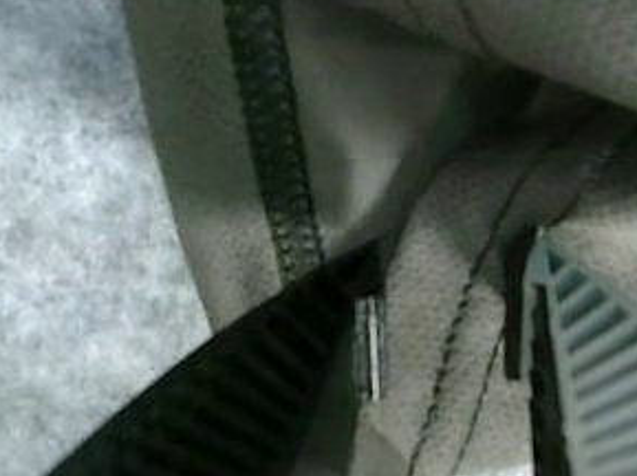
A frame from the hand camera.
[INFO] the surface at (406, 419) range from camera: 13.7 cm.
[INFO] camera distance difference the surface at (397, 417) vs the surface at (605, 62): 4.6 cm.
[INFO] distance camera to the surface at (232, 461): 9.2 cm.
